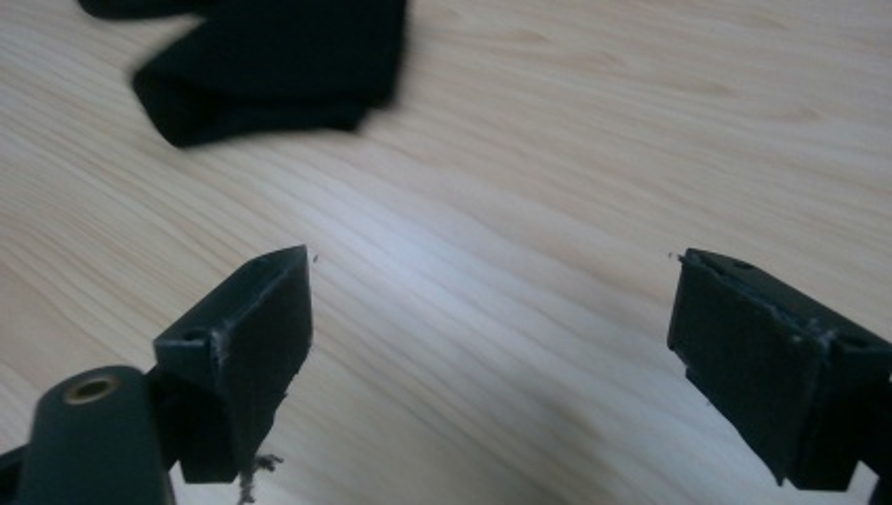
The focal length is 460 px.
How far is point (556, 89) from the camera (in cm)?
20.3
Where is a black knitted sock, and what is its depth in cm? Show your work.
Location: (287, 66)
Endpoints: (133, 81), (401, 53)
Span in pixels = √((401 - 133)² + (81 - 53)²) = 269 px
Physical span ≈ 11.9 cm
Distance = focal length · physical span / span in pixels = 460 · 11.9 / 269 = 20.3 cm
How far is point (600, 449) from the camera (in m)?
0.122
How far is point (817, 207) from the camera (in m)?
0.161
